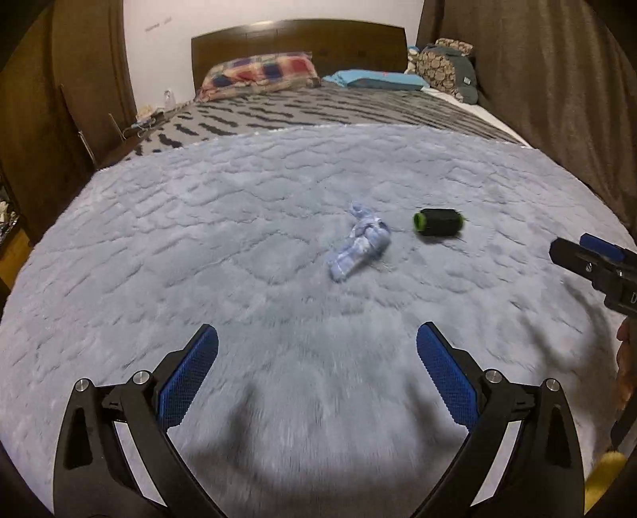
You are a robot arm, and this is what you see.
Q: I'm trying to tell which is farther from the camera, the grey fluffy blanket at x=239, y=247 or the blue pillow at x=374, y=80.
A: For the grey fluffy blanket at x=239, y=247 versus the blue pillow at x=374, y=80, the deeper object is the blue pillow.
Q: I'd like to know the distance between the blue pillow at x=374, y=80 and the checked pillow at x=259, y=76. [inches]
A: Measured point to point, the blue pillow at x=374, y=80 and the checked pillow at x=259, y=76 are 24.3 inches apart.
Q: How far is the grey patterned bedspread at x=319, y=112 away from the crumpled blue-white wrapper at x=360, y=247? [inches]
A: A string stretched from the grey patterned bedspread at x=319, y=112 to the crumpled blue-white wrapper at x=360, y=247 would measure 24.6 inches.
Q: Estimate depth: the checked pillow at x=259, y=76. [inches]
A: The checked pillow at x=259, y=76 lies at roughly 39.3 inches from the camera.
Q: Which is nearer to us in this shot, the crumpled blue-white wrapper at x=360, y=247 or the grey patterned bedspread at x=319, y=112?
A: Checking the crumpled blue-white wrapper at x=360, y=247 against the grey patterned bedspread at x=319, y=112, the one with less depth is the crumpled blue-white wrapper.
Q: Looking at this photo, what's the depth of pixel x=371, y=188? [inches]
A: The scene depth at pixel x=371, y=188 is 12.0 inches.
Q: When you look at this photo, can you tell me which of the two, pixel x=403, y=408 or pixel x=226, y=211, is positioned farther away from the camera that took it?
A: Of pixel x=403, y=408 and pixel x=226, y=211, the camera is farther from pixel x=226, y=211.
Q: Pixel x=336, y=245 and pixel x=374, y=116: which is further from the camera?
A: Of pixel x=336, y=245 and pixel x=374, y=116, the one farther from the camera is pixel x=374, y=116.
